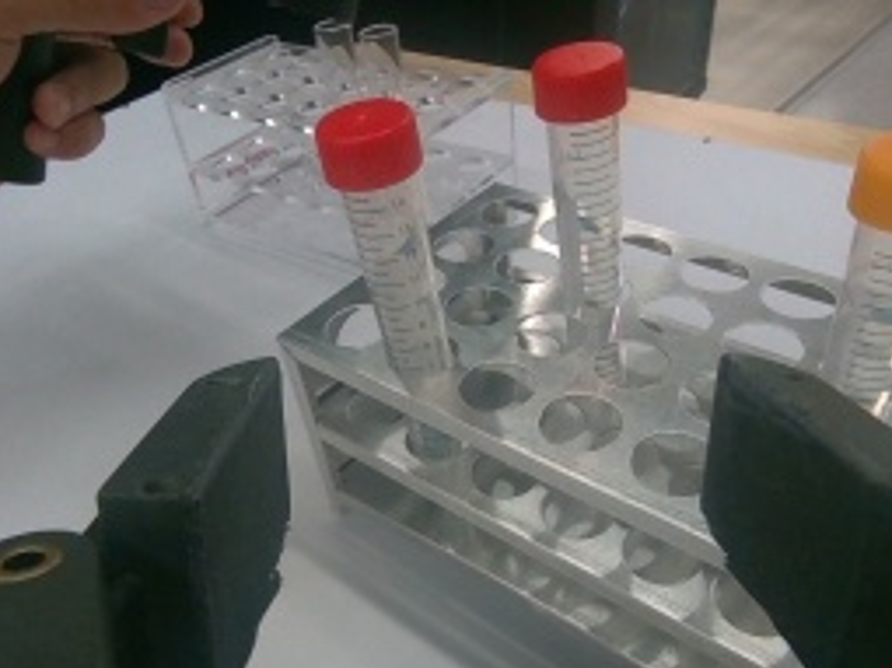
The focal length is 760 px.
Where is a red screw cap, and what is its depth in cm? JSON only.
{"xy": [369, 145], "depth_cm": 14.9}
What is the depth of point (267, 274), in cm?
37.4
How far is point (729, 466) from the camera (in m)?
0.10
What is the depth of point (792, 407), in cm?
8.7
